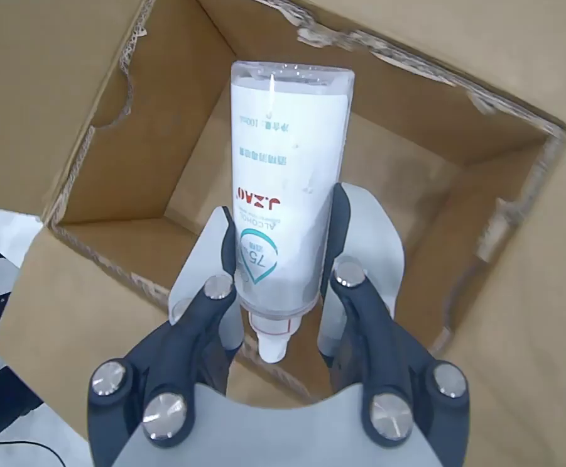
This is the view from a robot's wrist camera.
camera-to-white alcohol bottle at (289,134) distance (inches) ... 3.4
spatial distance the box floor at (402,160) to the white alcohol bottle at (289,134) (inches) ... 10.9
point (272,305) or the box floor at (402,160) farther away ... box floor at (402,160)
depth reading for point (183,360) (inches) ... 2.9
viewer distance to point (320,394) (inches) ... 9.1
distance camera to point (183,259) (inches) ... 12.2
